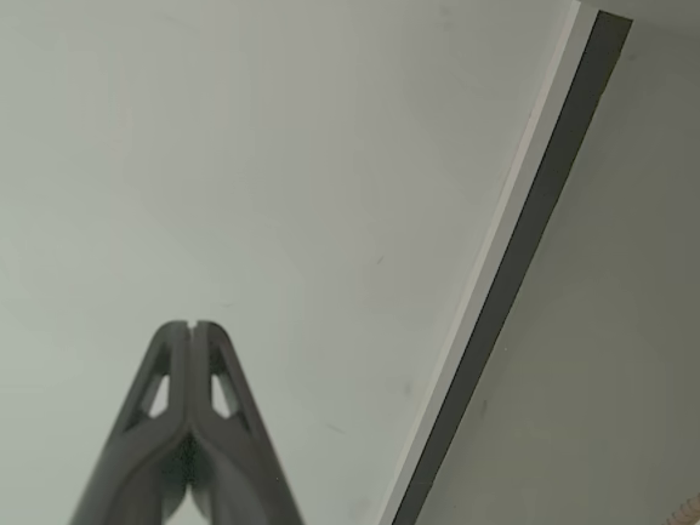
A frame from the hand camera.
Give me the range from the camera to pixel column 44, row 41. 537 millimetres
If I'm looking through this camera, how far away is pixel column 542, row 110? 717 millimetres
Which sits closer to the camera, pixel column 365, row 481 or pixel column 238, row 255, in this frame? pixel column 238, row 255
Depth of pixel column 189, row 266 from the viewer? 690 millimetres
